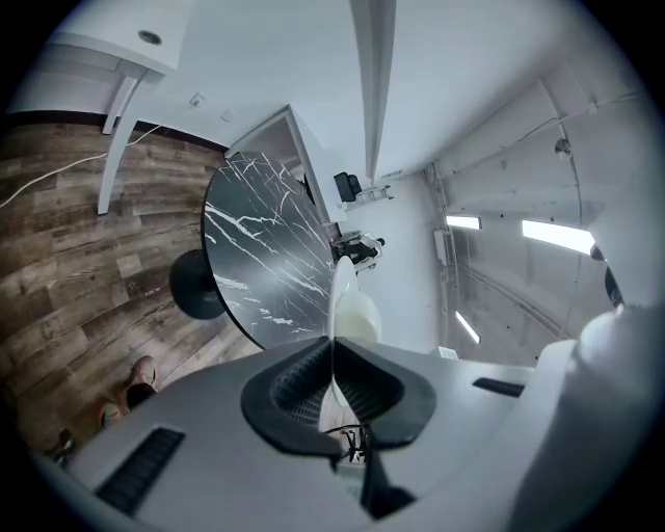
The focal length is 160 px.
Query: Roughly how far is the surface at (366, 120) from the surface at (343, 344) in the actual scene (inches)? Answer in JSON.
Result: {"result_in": 80.4}
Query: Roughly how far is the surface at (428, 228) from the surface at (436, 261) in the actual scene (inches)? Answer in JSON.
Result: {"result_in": 41.6}
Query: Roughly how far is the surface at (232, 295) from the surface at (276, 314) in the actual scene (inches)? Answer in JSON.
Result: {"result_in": 5.4}
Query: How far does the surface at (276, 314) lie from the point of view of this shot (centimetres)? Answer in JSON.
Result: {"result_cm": 37.8}
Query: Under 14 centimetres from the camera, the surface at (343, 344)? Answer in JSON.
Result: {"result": true}
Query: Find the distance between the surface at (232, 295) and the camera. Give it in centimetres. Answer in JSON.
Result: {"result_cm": 27.0}
